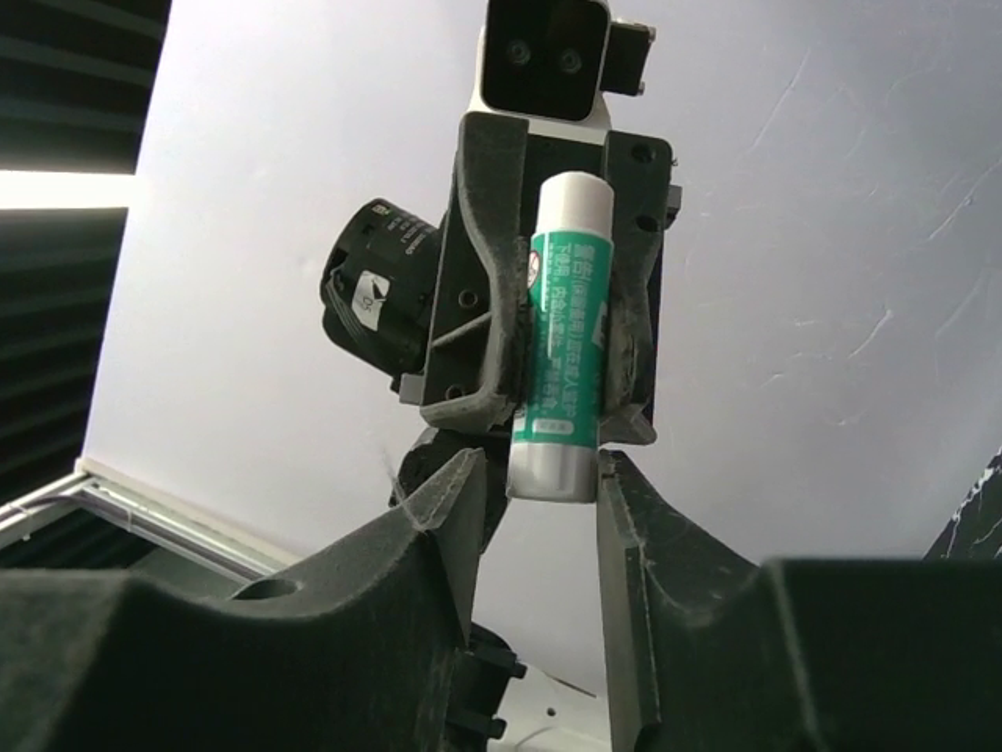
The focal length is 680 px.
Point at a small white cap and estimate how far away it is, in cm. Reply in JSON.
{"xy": [573, 191], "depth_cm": 15.5}
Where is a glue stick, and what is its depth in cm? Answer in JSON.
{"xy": [555, 426], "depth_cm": 14.1}
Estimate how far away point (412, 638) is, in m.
0.081
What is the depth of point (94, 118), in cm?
200.3
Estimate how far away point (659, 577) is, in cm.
7.5
